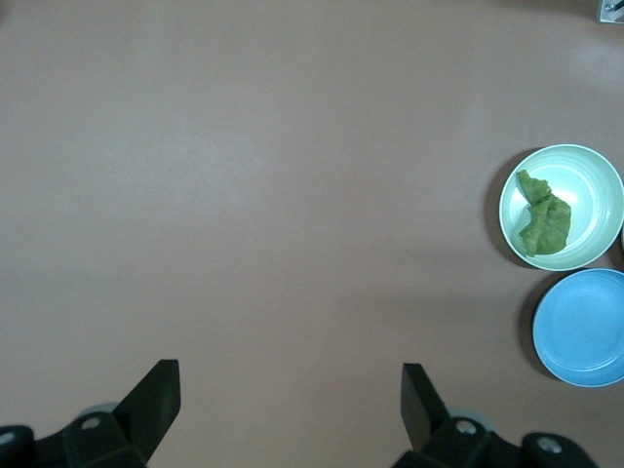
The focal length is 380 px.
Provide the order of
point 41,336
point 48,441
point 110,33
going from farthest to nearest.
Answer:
1. point 41,336
2. point 110,33
3. point 48,441

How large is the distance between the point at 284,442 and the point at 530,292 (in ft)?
1.609

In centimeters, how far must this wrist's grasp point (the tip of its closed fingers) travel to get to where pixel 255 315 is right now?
47.8

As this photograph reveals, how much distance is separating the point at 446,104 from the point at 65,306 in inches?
27.85

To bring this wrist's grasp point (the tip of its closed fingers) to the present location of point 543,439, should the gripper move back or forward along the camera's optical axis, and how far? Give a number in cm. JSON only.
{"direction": "back", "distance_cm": 6.7}

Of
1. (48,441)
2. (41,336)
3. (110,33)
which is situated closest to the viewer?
(48,441)

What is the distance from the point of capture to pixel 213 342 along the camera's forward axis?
0.633 m

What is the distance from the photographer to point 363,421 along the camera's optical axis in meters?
0.645

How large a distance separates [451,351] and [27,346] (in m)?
0.717

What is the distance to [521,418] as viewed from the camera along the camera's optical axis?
64.5 centimetres

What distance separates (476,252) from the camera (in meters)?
0.621

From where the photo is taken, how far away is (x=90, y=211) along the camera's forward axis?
0.614 m

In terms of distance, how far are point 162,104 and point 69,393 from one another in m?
0.512

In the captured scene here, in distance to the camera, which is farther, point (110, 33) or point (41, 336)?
point (41, 336)

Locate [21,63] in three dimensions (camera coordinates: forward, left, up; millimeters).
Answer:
(594, 463, 276)

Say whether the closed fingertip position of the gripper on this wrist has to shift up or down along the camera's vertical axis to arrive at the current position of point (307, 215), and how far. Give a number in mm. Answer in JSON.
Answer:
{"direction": "up", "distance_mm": 98}

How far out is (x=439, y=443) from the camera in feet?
0.320

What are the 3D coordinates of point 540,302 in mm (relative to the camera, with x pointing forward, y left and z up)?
(600, -361, -103)

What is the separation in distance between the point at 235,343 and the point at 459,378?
385 millimetres

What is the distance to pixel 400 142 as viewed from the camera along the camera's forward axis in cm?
60.5

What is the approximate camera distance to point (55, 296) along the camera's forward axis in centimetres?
62.6

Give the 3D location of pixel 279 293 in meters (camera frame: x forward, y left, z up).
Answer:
(0.626, 0.059, -0.092)

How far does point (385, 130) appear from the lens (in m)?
0.603

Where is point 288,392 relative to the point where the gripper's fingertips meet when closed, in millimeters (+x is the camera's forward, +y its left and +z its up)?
(477, 35, -200)

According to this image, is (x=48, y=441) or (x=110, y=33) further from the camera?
(x=110, y=33)

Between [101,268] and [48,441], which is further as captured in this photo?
[101,268]

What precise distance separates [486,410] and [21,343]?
798mm
